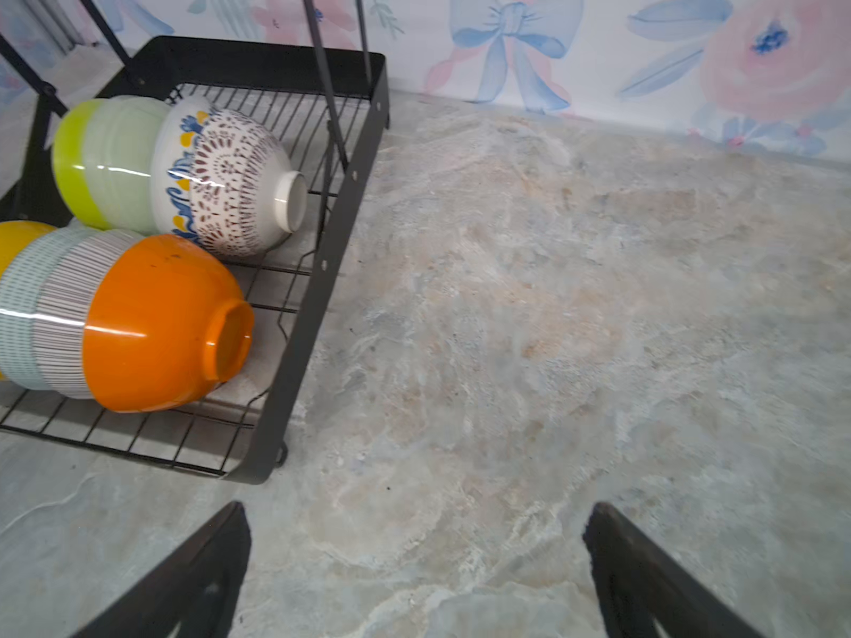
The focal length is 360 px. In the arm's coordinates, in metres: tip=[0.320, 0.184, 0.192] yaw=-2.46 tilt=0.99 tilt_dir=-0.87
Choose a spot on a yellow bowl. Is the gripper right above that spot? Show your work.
Yellow bowl: at (66, 153)
Where the gripper would land: (429, 535)
Gap right in the image ≈ -0.272 m
Gap up in the image ≈ 0.231 m
Image right, in the arm's axes = (cos(yaw), sin(yaw)) = (cos(-2.46), sin(-2.46)) = (-0.777, -0.630)
Image up, in the arm's axes = (-sin(yaw), cos(yaw)) = (0.630, -0.777)
Move = gap right * image right + gap up * image up = -0.272 * (-0.777, -0.630) + 0.231 * (0.630, -0.777) = (0.357, -0.008) m
Goal = tip + move = (0.320, 0.184) + (0.357, -0.008) = (0.677, 0.176) m
Distance to move = sqrt(0.357^2 + (-0.008)^2) = 0.357 m
Lined up (within 0.02 m)? 0.357 >= 0.02, so no
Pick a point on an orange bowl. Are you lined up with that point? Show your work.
Orange bowl: at (169, 320)
Where the gripper would land: (429, 535)
Gap right in the image ≈ -0.160 m
Gap up in the image ≈ 0.105 m
Image right, in the arm's axes = (cos(yaw), sin(yaw)) = (cos(-2.46), sin(-2.46)) = (-0.777, -0.630)
Image up, in the arm's axes = (-sin(yaw), cos(yaw)) = (0.630, -0.777)
Move = gap right * image right + gap up * image up = -0.160 * (-0.777, -0.630) + 0.105 * (0.630, -0.777) = (0.190, 0.019) m
Goal = tip + move = (0.320, 0.184) + (0.190, 0.019) = (0.510, 0.203) m
Distance to move = sqrt(0.190^2 + 0.019^2) = 0.191 m
Lined up (within 0.02 m)? 0.191 >= 0.02, so no
